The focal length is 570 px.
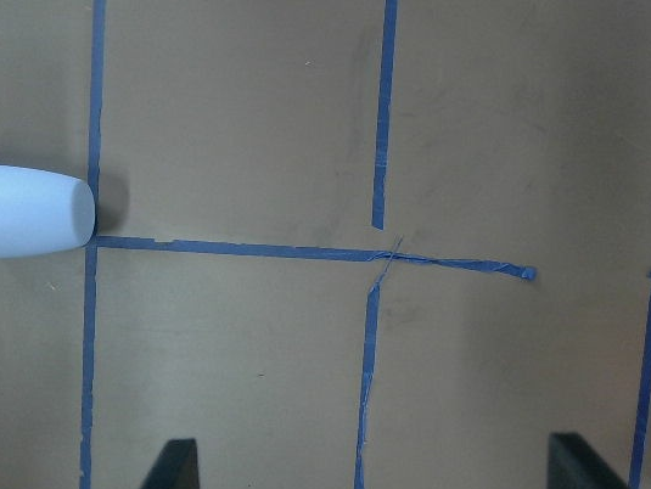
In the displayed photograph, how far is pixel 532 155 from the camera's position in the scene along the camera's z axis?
0.468 m

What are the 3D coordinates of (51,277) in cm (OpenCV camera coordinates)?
(-23.7, 2.9, 49.0)

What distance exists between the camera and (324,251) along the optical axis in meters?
0.480

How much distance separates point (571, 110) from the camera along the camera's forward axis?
18.27 inches

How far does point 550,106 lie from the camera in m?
0.464

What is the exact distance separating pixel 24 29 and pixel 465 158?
38.4 cm

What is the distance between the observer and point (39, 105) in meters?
0.478

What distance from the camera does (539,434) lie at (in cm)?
48.7

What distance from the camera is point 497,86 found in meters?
0.464

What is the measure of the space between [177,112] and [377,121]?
0.168 m

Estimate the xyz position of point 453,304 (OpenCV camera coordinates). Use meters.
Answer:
(0.109, 0.051, 0.480)

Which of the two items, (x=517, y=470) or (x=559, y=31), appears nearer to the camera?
(x=559, y=31)

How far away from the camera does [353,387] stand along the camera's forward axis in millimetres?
489

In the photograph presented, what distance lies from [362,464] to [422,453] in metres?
0.054

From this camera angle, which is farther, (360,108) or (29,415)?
(29,415)

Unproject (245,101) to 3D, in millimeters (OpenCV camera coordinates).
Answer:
(-67, -119, 472)

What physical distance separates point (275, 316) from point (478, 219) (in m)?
0.191

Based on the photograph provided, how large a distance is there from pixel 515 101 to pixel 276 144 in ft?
0.656

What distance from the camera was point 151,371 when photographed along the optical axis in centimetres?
49.4

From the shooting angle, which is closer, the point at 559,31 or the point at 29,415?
the point at 559,31

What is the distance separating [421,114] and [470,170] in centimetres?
6.2
